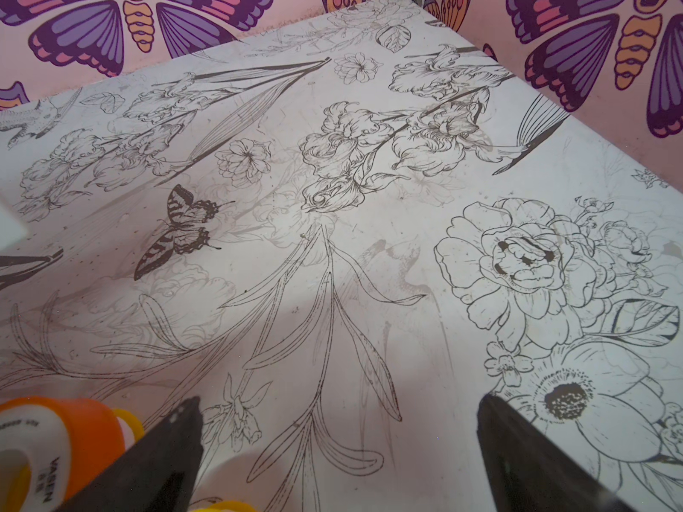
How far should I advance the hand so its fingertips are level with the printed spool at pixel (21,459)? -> 9 mm.
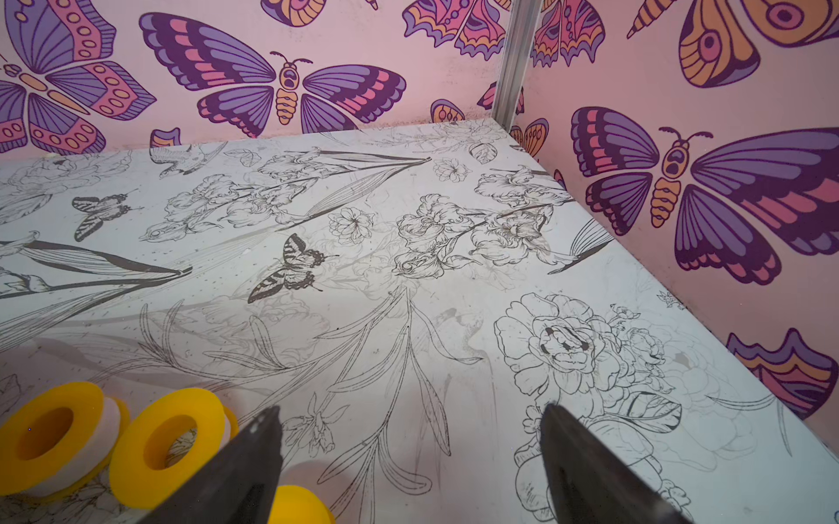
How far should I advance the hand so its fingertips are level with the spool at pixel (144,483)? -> 29 mm.
